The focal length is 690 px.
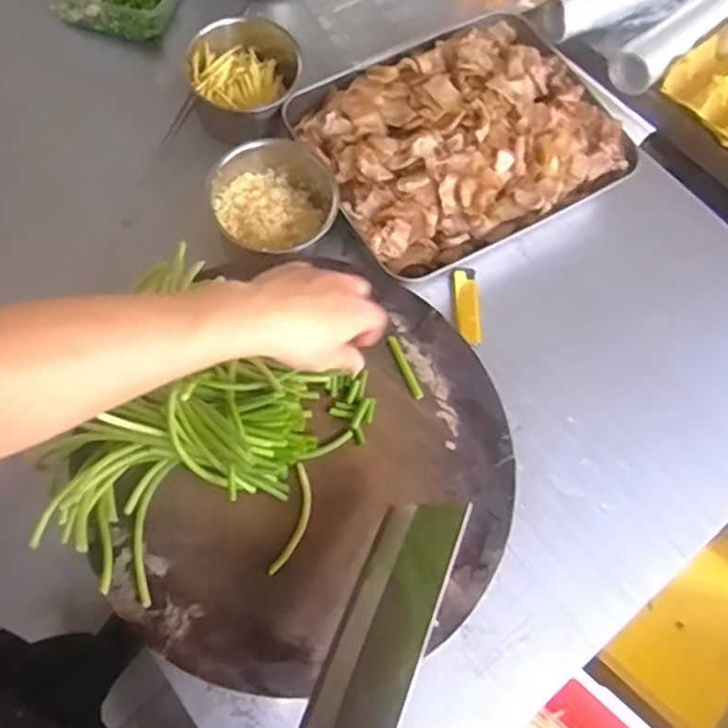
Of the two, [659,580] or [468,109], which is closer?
[659,580]

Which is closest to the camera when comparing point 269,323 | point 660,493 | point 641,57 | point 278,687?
point 269,323

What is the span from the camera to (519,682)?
0.574 metres

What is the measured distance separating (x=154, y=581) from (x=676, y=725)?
88.5 cm

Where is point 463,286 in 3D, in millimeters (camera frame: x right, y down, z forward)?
(91, -76, 681)

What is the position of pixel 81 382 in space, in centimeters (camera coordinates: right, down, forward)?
(-14.4, 0.9, 33.5)

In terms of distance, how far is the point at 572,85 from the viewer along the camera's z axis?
72.9 centimetres

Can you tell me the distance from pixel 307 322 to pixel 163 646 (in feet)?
0.853

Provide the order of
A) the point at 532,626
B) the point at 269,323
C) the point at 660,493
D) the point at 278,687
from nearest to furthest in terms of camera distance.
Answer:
the point at 269,323 < the point at 278,687 < the point at 532,626 < the point at 660,493

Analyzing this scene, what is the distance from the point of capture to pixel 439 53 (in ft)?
2.355

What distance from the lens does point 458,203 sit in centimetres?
66.4

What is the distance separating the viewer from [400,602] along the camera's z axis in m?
0.459

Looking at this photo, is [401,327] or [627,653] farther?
[627,653]

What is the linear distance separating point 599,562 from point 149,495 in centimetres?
38.1

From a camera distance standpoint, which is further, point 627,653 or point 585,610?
point 627,653

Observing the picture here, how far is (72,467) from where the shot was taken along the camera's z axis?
1.700ft

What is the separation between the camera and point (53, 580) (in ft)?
4.399

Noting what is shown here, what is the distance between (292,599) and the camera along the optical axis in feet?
1.714

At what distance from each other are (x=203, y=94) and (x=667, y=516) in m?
0.593

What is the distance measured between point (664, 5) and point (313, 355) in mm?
729

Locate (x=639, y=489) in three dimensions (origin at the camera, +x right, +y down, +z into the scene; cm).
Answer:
(24.1, 11.1, 66.3)

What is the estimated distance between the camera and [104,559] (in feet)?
1.624

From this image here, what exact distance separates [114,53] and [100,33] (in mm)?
26
